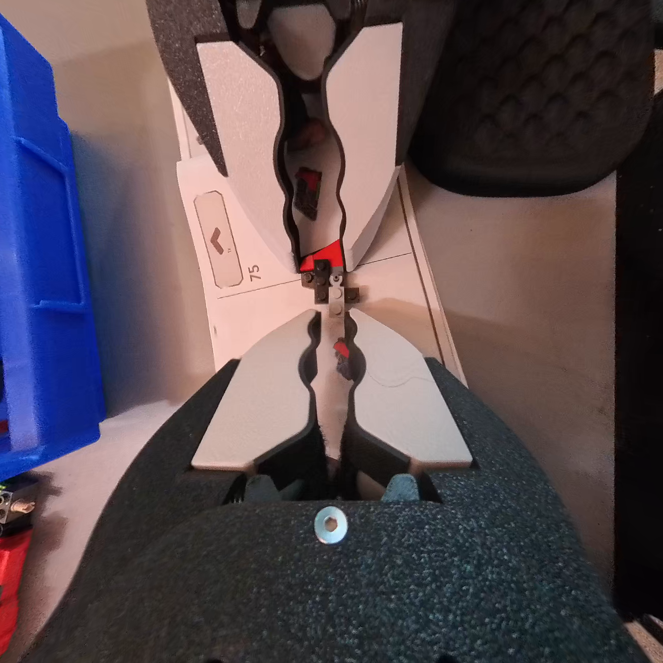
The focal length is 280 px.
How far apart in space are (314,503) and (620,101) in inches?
8.95

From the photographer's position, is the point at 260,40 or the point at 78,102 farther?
the point at 78,102

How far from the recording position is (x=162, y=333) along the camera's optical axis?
0.538 feet

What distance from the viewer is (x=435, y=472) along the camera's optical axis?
0.205 feet

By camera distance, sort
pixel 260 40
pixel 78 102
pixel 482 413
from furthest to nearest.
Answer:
pixel 78 102
pixel 260 40
pixel 482 413

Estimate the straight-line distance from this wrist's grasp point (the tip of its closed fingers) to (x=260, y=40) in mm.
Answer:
115

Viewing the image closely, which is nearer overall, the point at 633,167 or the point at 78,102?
the point at 633,167

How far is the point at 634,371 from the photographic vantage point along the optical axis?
0.142 meters

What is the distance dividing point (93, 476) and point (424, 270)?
0.222 metres

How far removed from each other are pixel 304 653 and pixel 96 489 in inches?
7.22

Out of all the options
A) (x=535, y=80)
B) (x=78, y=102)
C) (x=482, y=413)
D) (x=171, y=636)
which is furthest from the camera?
(x=78, y=102)

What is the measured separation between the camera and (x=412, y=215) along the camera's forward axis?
0.159 meters

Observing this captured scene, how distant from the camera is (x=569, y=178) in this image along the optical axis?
0.475ft

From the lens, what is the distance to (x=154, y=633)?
1.53 inches

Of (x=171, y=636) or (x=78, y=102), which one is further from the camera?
(x=78, y=102)

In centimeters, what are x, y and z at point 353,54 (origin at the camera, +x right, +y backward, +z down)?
(0.7, -9.4, -9.4)

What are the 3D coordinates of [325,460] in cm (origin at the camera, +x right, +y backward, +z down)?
(-0.3, -15.1, 7.0)

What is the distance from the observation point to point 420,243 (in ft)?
0.517

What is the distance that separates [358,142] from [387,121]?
0.49 inches

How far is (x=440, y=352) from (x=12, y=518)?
247mm

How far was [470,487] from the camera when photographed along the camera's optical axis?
59 mm

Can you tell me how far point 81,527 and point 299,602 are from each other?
19.2cm

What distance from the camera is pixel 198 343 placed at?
162mm

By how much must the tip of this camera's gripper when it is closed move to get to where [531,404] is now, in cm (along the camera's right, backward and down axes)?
(10.6, -0.4, 4.7)

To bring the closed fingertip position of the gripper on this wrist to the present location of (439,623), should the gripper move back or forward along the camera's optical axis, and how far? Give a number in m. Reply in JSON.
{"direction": "back", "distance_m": 0.105}

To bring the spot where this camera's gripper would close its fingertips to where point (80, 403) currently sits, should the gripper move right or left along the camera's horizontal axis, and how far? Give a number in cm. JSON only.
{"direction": "left", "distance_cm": 11.5}

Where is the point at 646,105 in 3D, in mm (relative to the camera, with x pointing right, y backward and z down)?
(158, -139, -113)
